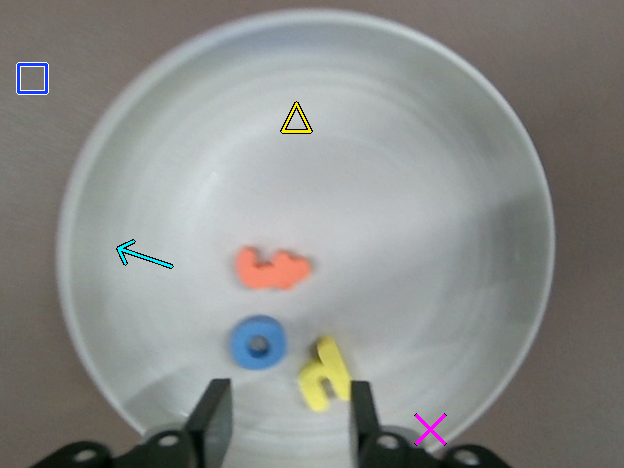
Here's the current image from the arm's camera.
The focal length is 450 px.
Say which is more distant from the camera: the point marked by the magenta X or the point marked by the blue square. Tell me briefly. I think the point marked by the magenta X.
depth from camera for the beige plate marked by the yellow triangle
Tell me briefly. It's 18.2 cm away.
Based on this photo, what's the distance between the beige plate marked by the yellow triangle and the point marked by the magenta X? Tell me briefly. Estimated: 15.4 cm.
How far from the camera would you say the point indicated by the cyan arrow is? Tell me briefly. 17.9 cm or so.
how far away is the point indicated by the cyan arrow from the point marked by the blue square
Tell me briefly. Estimated: 7.3 cm.
